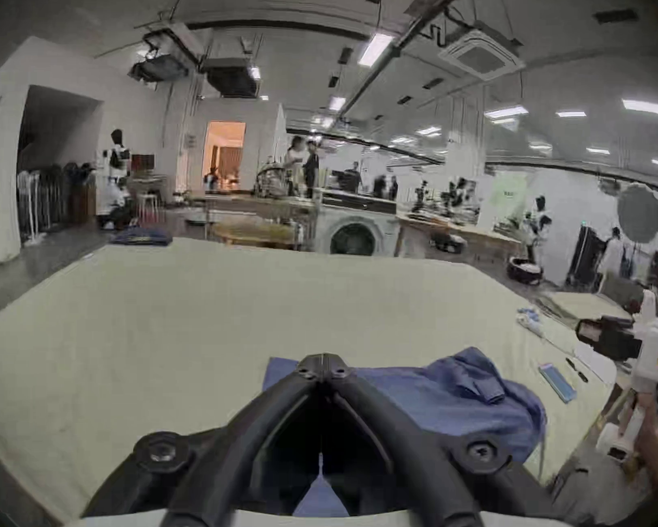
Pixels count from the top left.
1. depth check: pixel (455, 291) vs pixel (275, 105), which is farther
Farther: pixel (275, 105)
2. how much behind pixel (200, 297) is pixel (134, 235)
by 0.219 m
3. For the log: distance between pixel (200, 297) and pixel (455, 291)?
0.965 m
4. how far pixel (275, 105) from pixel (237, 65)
Roughly 1.826 m in a straight line.
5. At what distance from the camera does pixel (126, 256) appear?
About 0.654 m from the camera.
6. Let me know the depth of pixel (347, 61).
5.595 m or so.
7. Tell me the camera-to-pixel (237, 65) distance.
Estimated at 3.470 m.
